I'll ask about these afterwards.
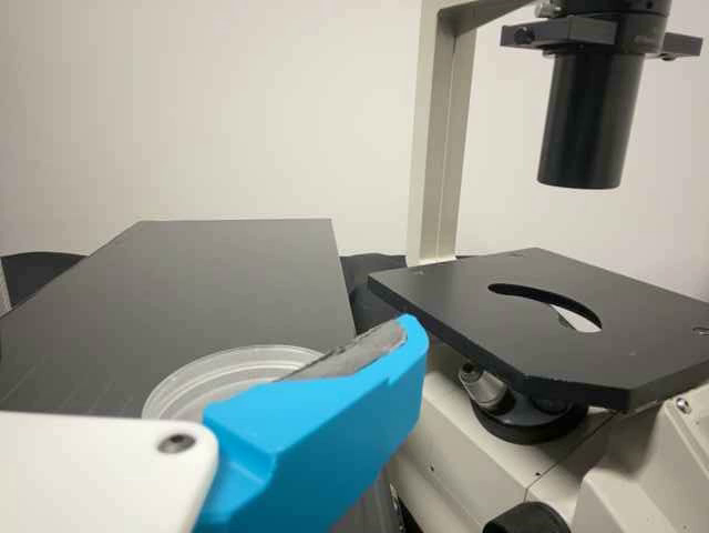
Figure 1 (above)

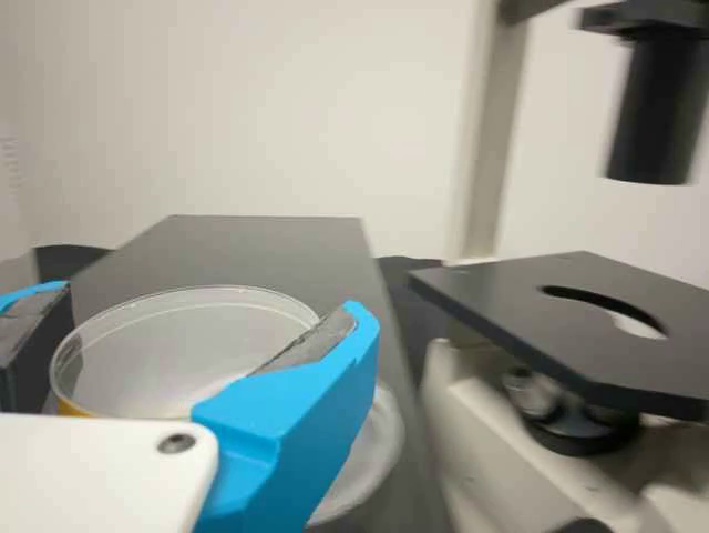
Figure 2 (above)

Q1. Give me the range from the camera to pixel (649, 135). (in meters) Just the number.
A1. 0.259

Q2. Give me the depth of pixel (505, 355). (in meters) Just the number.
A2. 0.384

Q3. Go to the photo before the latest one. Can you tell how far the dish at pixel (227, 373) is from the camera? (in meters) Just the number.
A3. 0.253

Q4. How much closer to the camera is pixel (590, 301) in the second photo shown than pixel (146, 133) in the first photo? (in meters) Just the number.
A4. 0.650

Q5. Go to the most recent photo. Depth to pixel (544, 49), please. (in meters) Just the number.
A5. 0.858

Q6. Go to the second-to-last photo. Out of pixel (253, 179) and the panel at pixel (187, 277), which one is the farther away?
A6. pixel (253, 179)

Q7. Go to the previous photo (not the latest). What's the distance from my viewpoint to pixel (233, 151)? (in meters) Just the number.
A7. 0.997

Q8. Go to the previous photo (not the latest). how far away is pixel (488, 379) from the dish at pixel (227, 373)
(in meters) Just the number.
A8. 0.161

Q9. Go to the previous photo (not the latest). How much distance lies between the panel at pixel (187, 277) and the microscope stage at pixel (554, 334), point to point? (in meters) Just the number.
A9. 0.310

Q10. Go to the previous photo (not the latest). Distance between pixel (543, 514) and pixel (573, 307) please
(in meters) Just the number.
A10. 0.132

